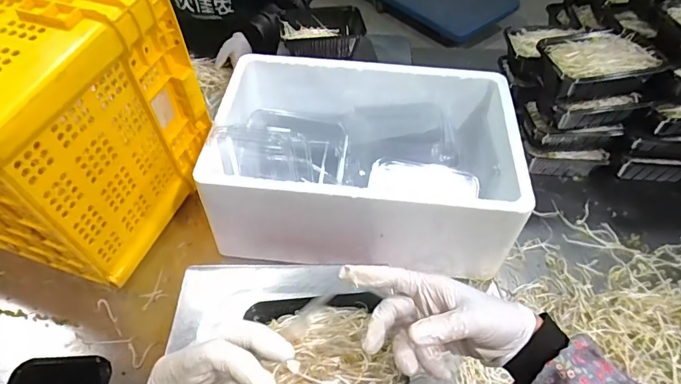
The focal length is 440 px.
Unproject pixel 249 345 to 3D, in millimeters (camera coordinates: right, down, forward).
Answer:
(-65, 108, 312)

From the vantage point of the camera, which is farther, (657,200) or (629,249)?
(657,200)

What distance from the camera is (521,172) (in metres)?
0.630

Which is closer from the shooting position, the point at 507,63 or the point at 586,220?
the point at 586,220

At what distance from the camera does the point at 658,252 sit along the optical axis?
788 millimetres

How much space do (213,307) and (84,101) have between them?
316 mm

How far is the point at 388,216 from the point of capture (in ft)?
2.065

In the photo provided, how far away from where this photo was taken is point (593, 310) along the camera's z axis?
704 mm

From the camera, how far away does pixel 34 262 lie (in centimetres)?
76.0

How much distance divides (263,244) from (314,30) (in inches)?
20.10

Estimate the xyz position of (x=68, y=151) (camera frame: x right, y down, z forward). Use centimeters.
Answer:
(-34.4, -5.2, 55.7)

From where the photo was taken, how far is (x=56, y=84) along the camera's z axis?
1.632 ft

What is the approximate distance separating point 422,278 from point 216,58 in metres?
0.804

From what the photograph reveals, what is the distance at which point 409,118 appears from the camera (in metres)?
0.824

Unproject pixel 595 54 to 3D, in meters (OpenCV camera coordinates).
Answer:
(0.412, -0.222, 0.712)

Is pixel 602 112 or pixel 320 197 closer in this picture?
pixel 320 197

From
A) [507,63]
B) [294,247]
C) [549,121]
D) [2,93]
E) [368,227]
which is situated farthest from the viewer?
[507,63]

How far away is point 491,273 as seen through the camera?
28.40 inches

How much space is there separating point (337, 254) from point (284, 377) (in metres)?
0.265

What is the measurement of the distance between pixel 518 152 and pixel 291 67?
0.420 metres

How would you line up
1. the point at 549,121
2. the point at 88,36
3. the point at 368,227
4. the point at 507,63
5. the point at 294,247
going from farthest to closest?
the point at 507,63 > the point at 549,121 > the point at 294,247 > the point at 368,227 > the point at 88,36

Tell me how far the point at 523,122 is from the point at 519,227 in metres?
0.317

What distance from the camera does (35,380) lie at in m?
0.578
